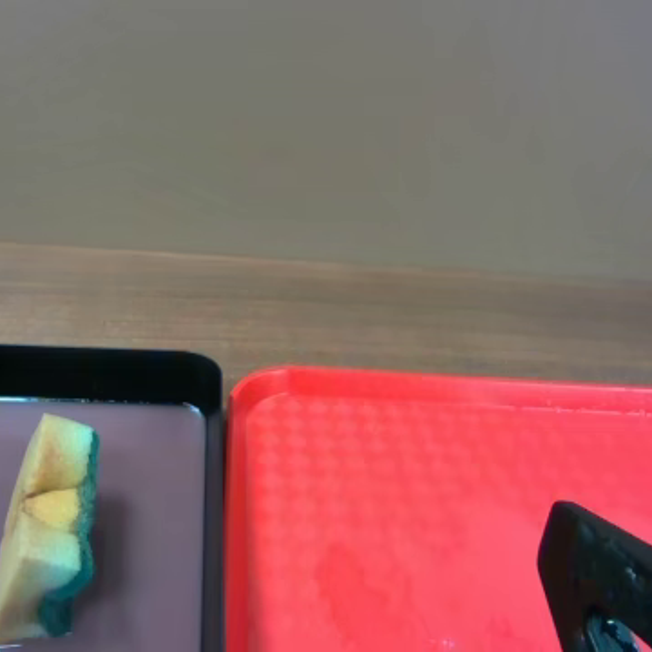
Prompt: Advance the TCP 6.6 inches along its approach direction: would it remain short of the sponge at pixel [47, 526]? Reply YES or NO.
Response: NO

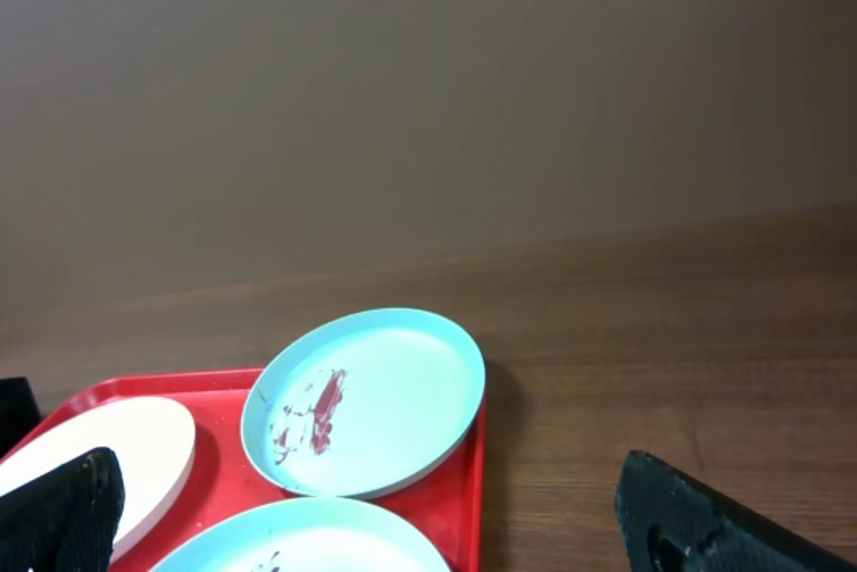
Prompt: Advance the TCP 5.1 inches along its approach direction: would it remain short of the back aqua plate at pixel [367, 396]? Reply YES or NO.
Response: YES

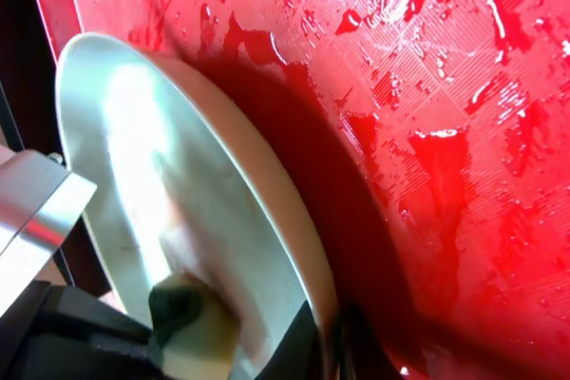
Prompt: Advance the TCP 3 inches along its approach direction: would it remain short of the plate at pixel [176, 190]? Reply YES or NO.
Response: NO

